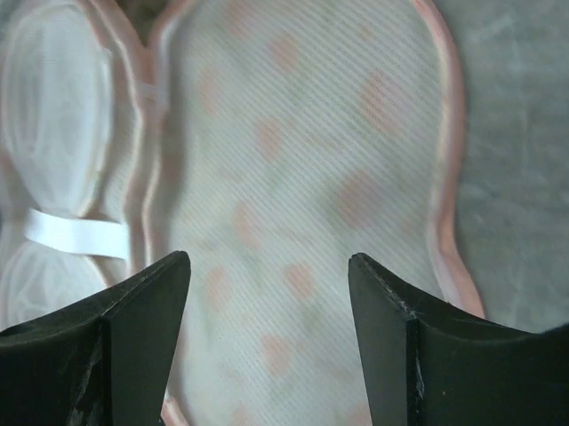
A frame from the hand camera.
In this picture, how far from the camera is the white elastic strap seen at column 70, row 235? In centimeters, please.
25.3
quick check: the white elastic strap seen at column 70, row 235 left or right of the tool tip
left
